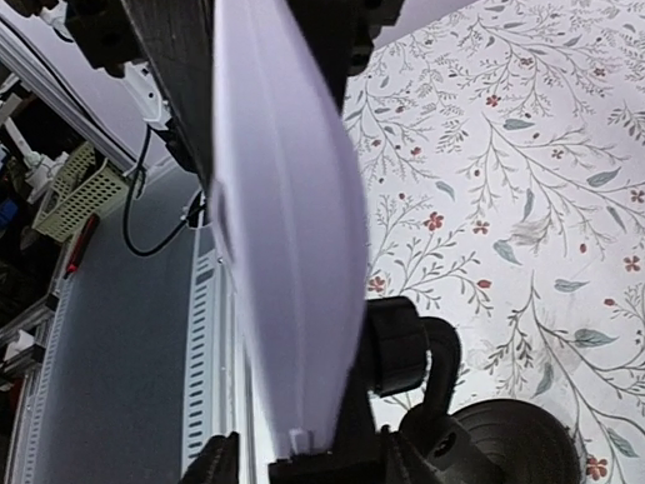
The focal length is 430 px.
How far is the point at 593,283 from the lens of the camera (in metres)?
0.270

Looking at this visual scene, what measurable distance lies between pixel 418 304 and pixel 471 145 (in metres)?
0.175

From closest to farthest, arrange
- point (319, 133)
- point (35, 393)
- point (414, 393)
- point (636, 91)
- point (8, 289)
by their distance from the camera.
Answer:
point (319, 133) → point (414, 393) → point (636, 91) → point (35, 393) → point (8, 289)

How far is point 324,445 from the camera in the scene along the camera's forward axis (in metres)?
0.075

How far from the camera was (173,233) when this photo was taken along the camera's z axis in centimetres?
58.9

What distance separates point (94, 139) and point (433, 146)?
60.2 centimetres

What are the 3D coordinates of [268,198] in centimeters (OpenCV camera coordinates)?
(-0.5, -0.4, 3.8)

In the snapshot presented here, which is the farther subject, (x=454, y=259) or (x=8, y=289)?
(x=8, y=289)

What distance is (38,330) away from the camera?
0.695 m

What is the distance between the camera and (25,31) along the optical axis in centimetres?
53.2

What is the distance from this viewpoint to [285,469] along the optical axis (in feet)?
0.259

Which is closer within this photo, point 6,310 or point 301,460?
point 301,460

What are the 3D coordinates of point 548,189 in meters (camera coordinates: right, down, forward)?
(0.195, -0.044, 0.332)

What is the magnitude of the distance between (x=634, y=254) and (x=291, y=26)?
317mm

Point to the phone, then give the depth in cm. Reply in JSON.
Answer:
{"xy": [286, 224], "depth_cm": 3.8}

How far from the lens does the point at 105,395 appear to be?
477 millimetres

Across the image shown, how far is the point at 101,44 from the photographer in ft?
0.344

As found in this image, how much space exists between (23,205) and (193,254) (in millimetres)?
2926
